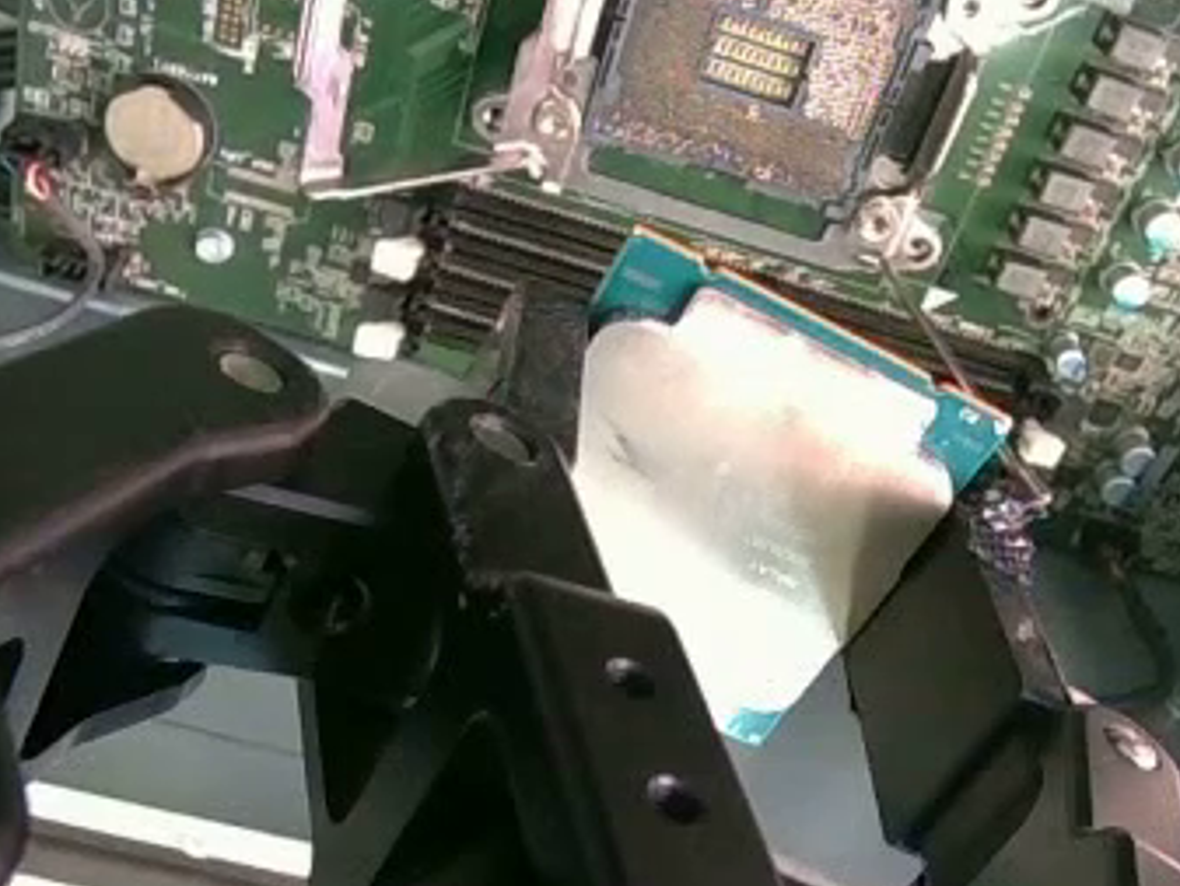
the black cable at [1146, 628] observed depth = 32.5 centimeters.
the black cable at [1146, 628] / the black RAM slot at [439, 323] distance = 17.8 centimeters.
